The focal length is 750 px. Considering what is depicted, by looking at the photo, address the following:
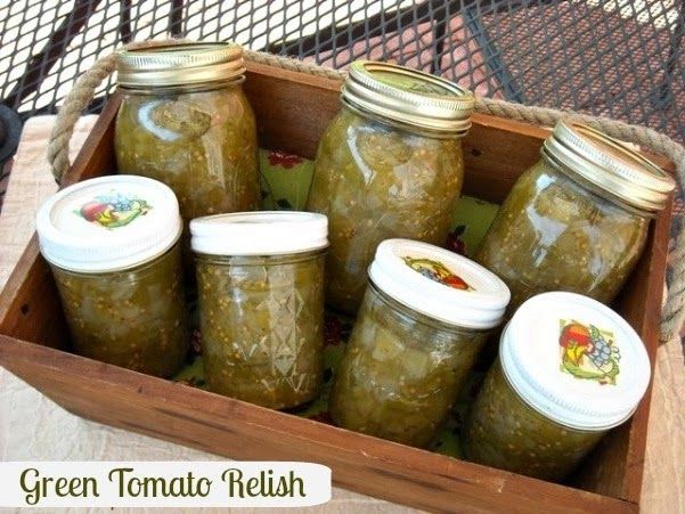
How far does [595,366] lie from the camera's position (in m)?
0.51

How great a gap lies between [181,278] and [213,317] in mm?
63

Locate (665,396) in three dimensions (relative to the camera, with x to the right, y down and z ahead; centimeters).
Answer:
(29, 13, 67)

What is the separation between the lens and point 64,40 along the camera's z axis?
0.87 m

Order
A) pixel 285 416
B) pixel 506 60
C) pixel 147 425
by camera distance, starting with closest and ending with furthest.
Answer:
pixel 285 416, pixel 147 425, pixel 506 60

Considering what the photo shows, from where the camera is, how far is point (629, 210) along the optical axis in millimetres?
557

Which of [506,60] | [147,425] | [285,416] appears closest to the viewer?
[285,416]

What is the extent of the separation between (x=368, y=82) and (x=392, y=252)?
0.44ft

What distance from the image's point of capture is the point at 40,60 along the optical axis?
87cm

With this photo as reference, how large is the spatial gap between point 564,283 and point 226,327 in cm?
27

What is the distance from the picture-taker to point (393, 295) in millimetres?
526

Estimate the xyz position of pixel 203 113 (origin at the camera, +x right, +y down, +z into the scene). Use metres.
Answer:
(-0.11, -0.12, 0.60)

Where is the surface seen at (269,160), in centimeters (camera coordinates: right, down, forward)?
(-7, -10, 76)

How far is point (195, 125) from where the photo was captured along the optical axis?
1.98ft

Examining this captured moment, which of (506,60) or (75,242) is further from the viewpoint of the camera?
(506,60)

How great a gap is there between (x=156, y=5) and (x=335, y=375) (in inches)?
21.1

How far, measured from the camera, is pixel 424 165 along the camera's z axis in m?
0.59

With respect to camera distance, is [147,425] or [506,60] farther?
[506,60]

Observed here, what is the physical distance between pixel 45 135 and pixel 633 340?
2.07 feet

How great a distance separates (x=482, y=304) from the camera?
1.69ft

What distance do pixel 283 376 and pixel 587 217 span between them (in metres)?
0.26

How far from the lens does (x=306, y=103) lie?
0.71 meters

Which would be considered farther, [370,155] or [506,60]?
[506,60]
